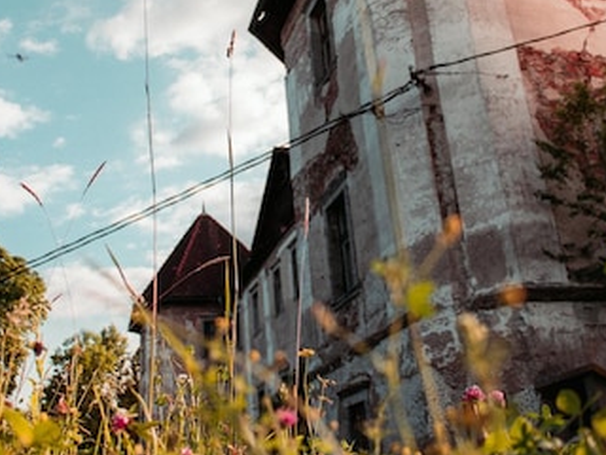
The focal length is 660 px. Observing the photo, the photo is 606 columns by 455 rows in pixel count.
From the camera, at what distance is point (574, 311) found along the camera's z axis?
7057 mm

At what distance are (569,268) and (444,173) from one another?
173 centimetres

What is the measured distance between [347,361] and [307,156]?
3413mm

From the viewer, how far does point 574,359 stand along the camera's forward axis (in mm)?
6837

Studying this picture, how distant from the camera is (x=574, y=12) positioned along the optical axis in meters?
8.45

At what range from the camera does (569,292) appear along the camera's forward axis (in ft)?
23.2

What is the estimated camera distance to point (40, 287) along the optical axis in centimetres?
1904

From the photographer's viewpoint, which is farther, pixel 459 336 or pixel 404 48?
pixel 404 48

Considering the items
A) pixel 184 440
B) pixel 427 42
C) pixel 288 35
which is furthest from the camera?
pixel 288 35

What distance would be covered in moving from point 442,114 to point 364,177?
1.52 m

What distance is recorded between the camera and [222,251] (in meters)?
22.1

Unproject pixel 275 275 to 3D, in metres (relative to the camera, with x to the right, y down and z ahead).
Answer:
(-0.59, 1.04, 14.49)

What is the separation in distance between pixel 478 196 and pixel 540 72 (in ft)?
6.14

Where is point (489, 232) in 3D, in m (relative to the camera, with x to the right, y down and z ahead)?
(2.09, 0.05, 7.34)

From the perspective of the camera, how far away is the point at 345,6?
375 inches

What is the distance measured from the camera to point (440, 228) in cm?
752

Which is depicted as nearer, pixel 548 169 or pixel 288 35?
pixel 548 169

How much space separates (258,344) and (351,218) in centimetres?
653

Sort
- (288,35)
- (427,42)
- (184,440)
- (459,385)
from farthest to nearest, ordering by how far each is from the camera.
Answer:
(288,35) > (427,42) > (459,385) > (184,440)

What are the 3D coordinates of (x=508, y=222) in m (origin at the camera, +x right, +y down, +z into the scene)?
(2.28, -0.06, 7.27)

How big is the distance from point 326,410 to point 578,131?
16.9ft

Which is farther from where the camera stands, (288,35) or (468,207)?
(288,35)

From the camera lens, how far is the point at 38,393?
211 centimetres
